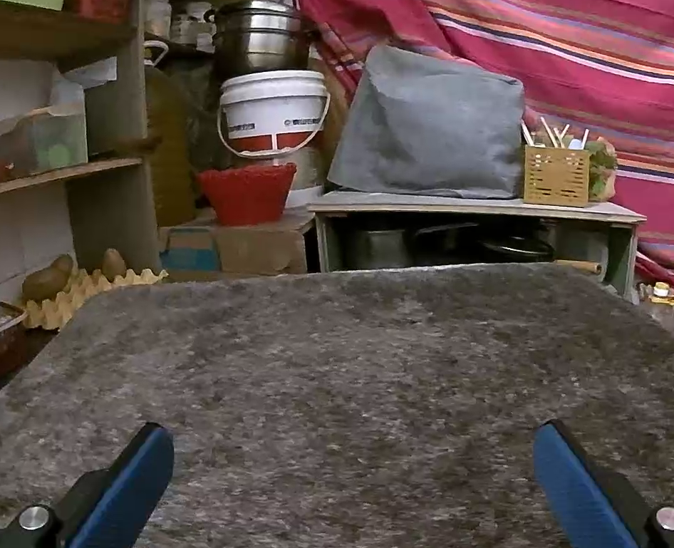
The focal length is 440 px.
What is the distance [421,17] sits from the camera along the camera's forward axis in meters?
1.114

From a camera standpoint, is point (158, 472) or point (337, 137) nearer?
point (158, 472)

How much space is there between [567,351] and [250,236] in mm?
663

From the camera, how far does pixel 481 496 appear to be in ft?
0.715

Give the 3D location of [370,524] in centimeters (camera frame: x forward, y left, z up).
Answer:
(20.9, -1.7, -13.4)

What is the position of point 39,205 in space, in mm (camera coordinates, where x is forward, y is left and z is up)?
(836, 681, 168)

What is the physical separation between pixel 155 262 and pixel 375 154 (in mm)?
589

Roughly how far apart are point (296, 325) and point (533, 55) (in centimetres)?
110.3

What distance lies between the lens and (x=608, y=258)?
0.892 m

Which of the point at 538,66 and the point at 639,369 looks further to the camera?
the point at 538,66

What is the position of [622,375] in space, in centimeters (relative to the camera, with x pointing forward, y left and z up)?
(31.5, -24.6, -8.4)

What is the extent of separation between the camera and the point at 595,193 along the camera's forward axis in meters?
0.962

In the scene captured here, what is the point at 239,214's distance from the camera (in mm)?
944

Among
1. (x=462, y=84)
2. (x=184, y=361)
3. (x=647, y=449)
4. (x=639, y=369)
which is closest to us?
(x=647, y=449)

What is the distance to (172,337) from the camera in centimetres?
45.1

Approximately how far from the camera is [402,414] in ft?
1.002

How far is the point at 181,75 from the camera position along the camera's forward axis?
3.679ft

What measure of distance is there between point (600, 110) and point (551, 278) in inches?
34.65

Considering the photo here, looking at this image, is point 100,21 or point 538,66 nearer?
point 100,21

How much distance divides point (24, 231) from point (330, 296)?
74.3cm

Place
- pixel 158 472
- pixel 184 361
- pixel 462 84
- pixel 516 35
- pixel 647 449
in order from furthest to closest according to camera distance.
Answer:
pixel 516 35, pixel 462 84, pixel 184 361, pixel 647 449, pixel 158 472

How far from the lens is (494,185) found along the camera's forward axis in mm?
940

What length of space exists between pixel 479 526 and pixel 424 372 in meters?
0.171
